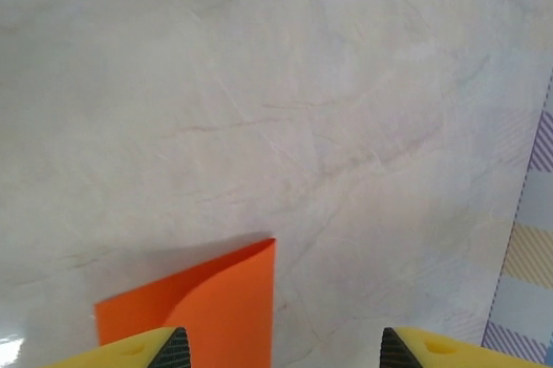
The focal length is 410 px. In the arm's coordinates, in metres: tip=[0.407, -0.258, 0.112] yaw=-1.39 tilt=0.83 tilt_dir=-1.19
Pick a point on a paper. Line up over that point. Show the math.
Paper: at (214, 328)
Going straight down, the gripper lands at: (102, 237)
Error right in the picture ≈ 0.045 m
Error up in the picture ≈ -0.061 m
Picture right, in the arm's axes = (cos(yaw), sin(yaw)) = (cos(-1.39), sin(-1.39)) = (0.180, -0.984)
Picture up, in the arm's axes = (-sin(yaw), cos(yaw)) = (0.984, 0.180)
Move = error right * picture right + error up * picture up = 0.045 * (0.180, -0.984) + (-0.061) * (0.984, 0.180) = (-0.052, -0.055) m
New position = tip + move = (0.407, -0.258) + (-0.052, -0.055) = (0.355, -0.313) m
Distance to move = sqrt((-0.052)^2 + (-0.055)^2) = 0.076 m
Lined up to begin with (within 0.02 m)? 0.076 >= 0.02, so no
